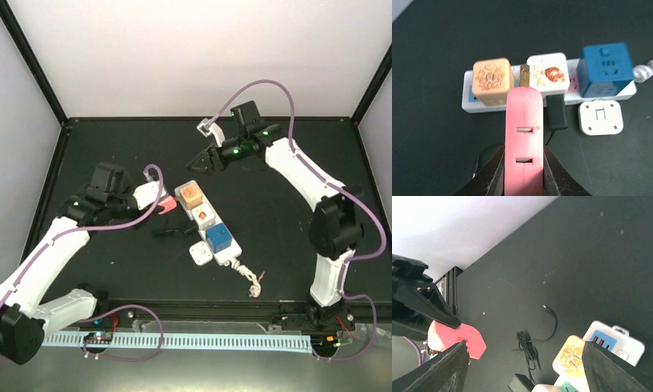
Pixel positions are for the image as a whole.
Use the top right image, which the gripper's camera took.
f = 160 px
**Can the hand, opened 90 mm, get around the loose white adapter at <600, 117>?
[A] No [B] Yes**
[B]

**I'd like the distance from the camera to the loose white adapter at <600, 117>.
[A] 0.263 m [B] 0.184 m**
[A]

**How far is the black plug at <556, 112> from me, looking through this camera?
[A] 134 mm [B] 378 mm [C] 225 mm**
[C]

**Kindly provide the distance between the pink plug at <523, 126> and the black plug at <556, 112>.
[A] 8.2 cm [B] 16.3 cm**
[B]

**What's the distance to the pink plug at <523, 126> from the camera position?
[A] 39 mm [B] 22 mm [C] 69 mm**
[C]

